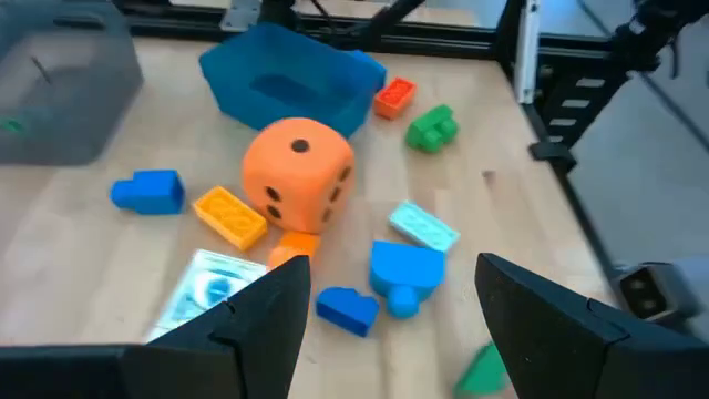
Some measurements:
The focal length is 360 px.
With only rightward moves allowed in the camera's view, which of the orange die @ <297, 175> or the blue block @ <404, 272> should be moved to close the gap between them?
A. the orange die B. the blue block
A.
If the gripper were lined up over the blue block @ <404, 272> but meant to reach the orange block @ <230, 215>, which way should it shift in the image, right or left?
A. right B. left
B.
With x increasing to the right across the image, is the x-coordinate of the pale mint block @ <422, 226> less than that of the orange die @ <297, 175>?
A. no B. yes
A.
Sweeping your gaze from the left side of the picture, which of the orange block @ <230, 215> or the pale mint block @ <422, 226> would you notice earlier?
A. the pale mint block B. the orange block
B.
